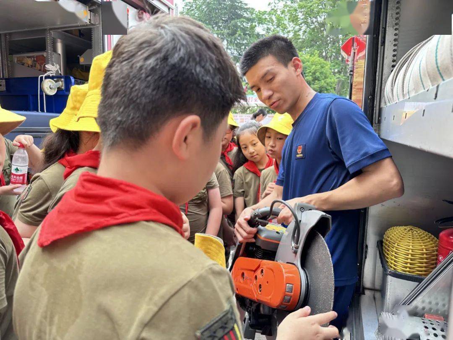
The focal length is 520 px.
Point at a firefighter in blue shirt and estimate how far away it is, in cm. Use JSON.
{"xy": [321, 158], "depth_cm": 150.5}
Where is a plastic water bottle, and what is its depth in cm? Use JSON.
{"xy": [19, 168], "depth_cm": 211.2}
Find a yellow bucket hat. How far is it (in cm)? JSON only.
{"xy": [91, 97], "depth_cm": 159.2}
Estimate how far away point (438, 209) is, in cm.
181.0
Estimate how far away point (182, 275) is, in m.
0.836
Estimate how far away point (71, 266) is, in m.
0.860
